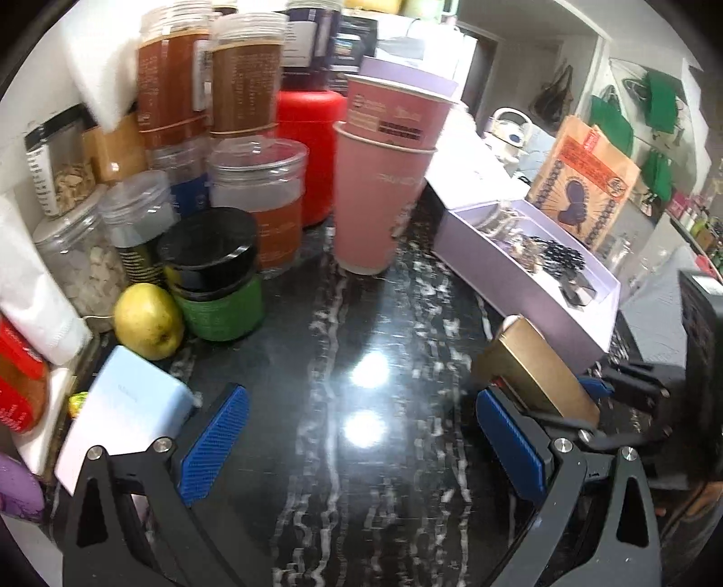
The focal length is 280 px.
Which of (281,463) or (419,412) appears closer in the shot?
(281,463)

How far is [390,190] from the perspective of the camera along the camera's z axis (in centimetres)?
19.5

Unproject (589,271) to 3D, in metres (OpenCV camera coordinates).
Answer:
(0.363, -0.055, 0.327)

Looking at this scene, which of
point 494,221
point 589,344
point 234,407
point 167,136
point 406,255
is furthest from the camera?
point 494,221

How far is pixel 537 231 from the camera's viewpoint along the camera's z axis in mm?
382

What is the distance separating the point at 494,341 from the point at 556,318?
0.402ft

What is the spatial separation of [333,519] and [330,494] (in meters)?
0.02

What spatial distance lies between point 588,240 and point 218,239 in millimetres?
520

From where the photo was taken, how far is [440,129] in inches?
6.54

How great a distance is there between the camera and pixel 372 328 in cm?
23.0

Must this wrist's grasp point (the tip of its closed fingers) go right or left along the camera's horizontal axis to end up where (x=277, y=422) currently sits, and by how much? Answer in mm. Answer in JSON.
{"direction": "left", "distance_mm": 54}

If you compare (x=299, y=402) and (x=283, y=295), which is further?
(x=283, y=295)

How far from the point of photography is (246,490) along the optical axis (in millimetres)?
131

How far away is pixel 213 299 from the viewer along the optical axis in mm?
159

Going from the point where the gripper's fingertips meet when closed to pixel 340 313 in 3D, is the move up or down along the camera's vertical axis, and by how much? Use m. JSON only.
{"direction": "up", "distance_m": 0.029}

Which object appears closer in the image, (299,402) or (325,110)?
(299,402)

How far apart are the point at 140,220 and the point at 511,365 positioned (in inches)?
10.22

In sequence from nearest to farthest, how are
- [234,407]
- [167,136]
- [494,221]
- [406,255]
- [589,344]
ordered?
[234,407]
[167,136]
[589,344]
[406,255]
[494,221]

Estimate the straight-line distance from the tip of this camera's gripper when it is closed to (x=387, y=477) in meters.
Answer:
0.08

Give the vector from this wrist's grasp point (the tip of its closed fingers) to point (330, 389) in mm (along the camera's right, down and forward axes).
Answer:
(-21, 24, 58)

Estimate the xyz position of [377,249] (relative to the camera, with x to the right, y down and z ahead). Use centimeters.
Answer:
(1.5, -5.0, 24.5)

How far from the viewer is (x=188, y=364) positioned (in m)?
0.18

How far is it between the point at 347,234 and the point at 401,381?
13.2 centimetres

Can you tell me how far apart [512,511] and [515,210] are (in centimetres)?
43.3

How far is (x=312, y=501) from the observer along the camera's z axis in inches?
5.31

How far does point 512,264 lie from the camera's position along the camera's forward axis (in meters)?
0.24

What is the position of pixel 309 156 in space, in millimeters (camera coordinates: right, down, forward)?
(-49, -143, 235)
